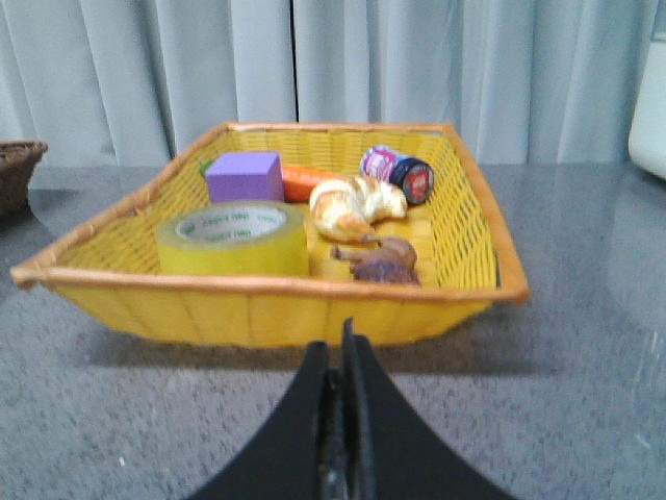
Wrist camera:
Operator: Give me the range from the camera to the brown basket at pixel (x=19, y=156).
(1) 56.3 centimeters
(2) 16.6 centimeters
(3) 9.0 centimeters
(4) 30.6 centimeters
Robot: 1
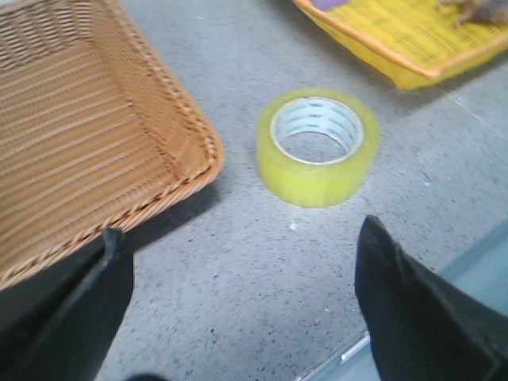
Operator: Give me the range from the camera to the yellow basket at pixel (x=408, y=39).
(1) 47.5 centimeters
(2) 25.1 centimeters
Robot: 1
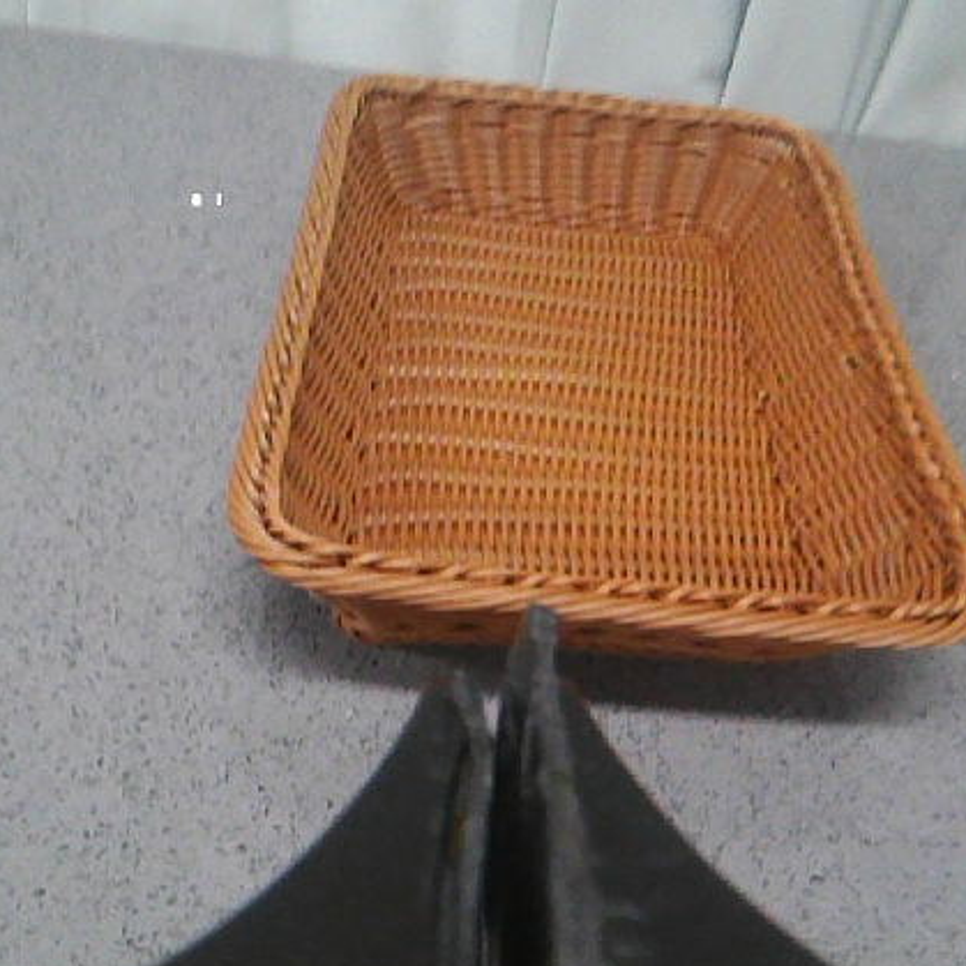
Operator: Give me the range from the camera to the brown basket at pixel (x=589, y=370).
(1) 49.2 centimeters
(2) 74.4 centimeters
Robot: 1
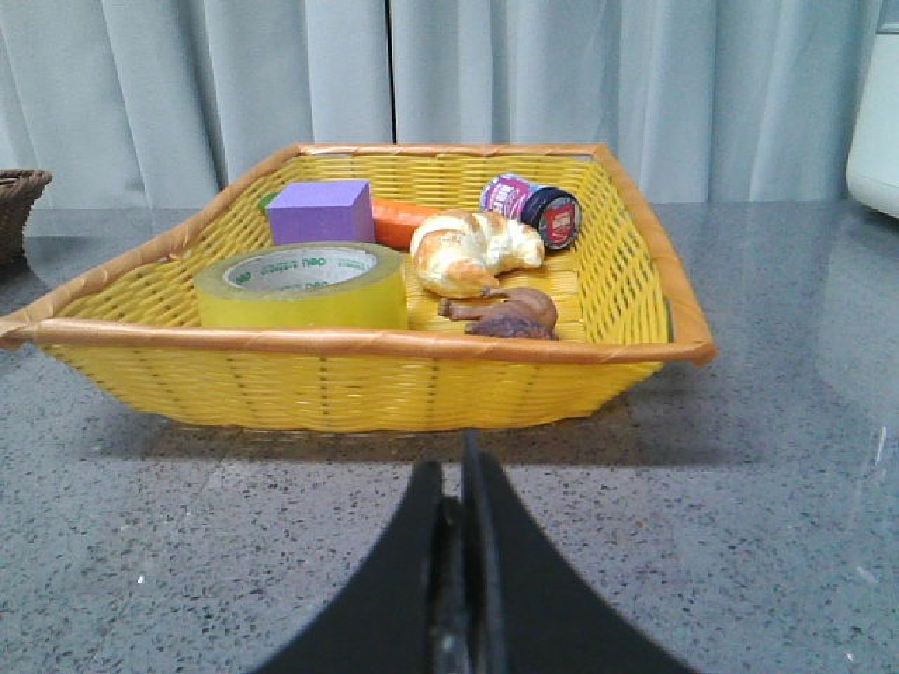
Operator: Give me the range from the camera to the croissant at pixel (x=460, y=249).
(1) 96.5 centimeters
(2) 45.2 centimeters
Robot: 2
